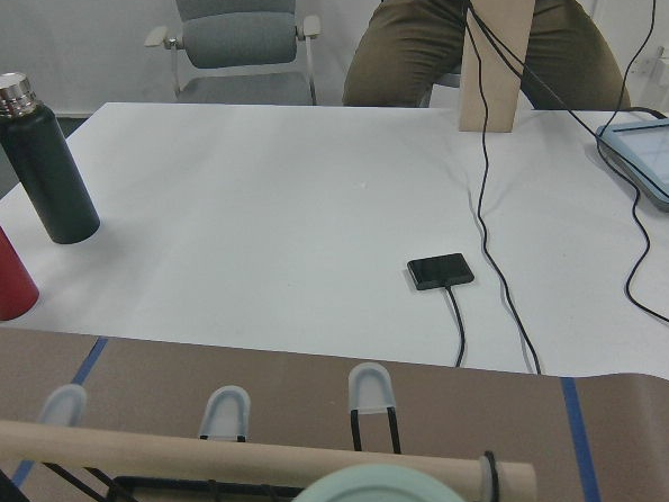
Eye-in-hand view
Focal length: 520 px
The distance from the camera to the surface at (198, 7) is 187.2 cm.
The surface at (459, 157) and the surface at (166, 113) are 59.0 cm apart.
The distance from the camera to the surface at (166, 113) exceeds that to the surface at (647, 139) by 23.1 cm.
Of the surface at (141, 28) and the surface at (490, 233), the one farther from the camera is the surface at (141, 28).
